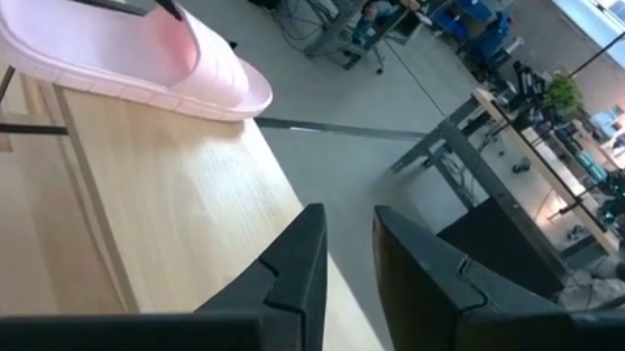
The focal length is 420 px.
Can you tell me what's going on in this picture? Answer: A tilted view past dark gripper jaws shows footwear on a light wooden surface, with a cluttered workshop-like room beyond.
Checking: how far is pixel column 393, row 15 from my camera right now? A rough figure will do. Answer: About 3.4 m.
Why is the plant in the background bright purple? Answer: The plant in the background is actually green, not purple.
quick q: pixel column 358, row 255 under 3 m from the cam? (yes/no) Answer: Yes.
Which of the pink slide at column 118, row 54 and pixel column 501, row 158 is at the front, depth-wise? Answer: The pink slide at column 118, row 54.
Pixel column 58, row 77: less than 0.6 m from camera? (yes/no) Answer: Yes.
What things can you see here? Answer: Pink sandal, wooden tables, green plant, cables, gripper jaws
